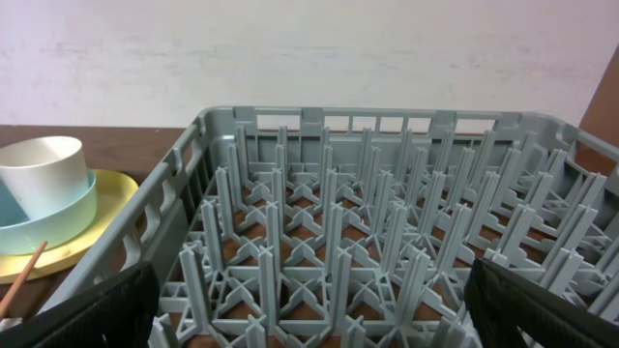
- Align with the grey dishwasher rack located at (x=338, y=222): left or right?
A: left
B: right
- B: right
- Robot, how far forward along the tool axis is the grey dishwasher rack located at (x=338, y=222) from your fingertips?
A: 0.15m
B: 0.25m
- A: 0.15m
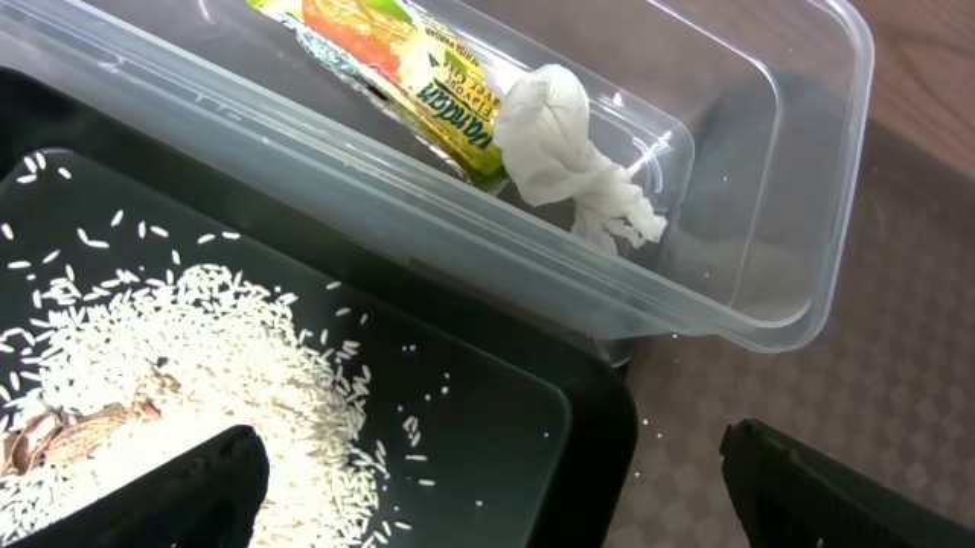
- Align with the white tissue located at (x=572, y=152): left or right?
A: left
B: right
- B: right
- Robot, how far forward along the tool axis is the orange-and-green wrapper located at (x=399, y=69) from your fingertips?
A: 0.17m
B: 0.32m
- A: 0.17m
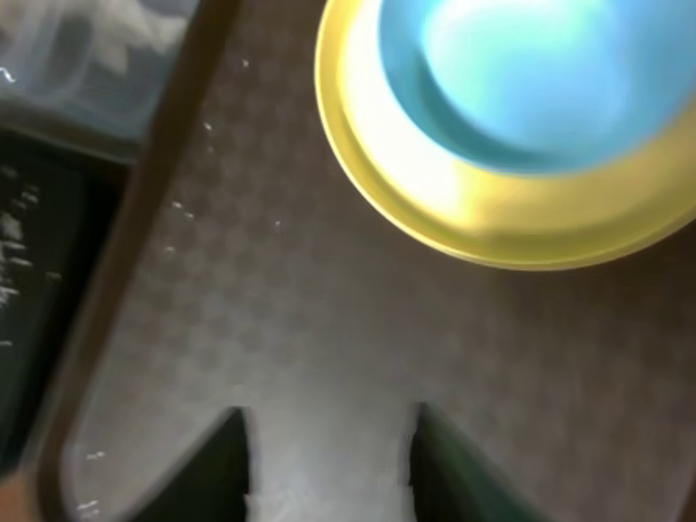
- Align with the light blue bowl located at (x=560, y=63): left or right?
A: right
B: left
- A: right
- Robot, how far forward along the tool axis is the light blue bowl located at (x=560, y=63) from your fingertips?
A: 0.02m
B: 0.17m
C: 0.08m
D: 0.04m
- B: 0.17m
